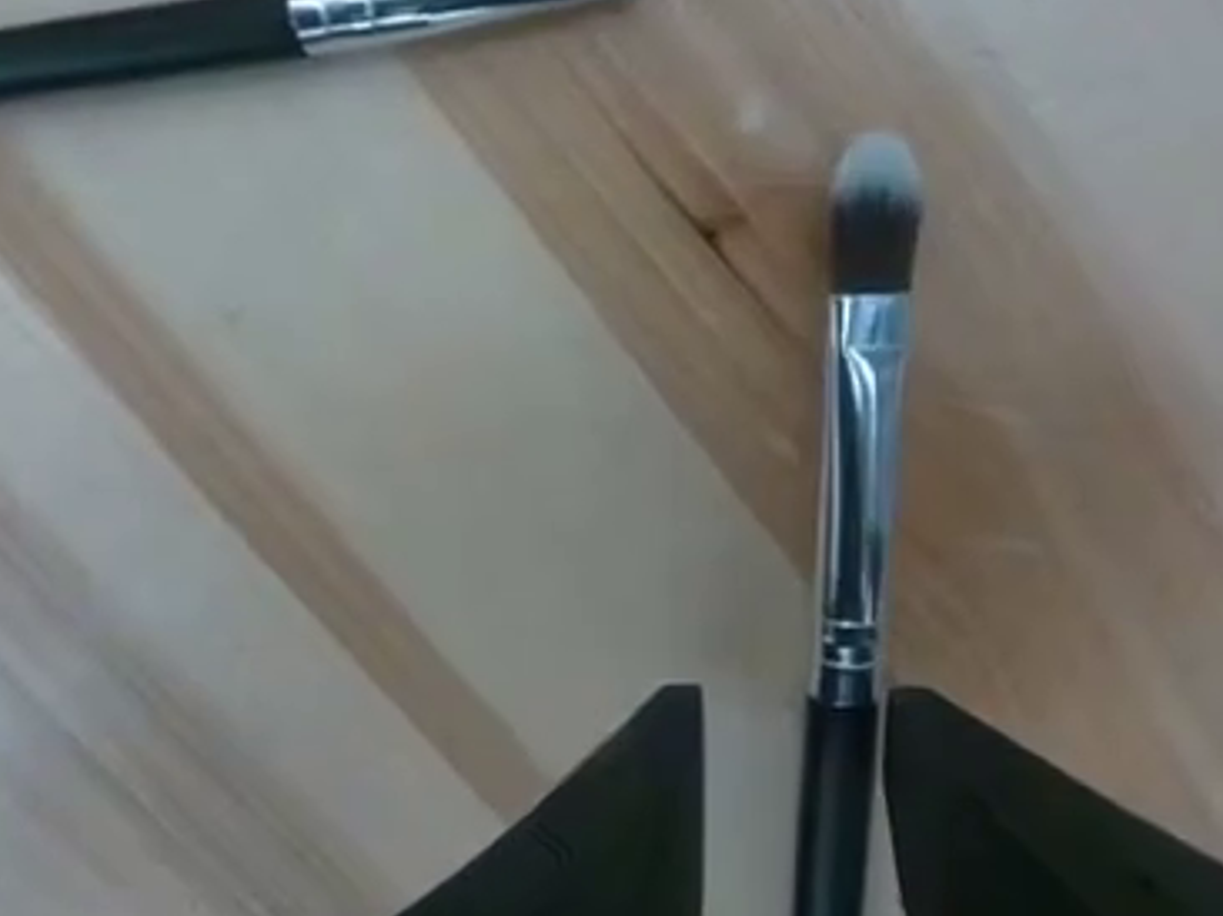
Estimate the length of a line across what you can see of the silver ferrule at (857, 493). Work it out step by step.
Physical span ≈ 4.0 cm
Edges: (845, 707), (870, 297)
Apparent span = √((870 - 845)² + (707 - 297)²) = 411 px
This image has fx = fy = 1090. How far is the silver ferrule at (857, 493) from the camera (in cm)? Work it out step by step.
Depth = focal length · physical span / apparent span = 1090 · 4.0 / 411 = 10.6 cm
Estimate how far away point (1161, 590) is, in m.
0.107
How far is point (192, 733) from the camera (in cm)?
11.4
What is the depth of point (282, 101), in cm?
9.4
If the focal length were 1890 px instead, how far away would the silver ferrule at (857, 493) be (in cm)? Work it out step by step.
Depth = focal length · physical span / apparent span = 1890 · 4.0 / 411 = 18.4 cm
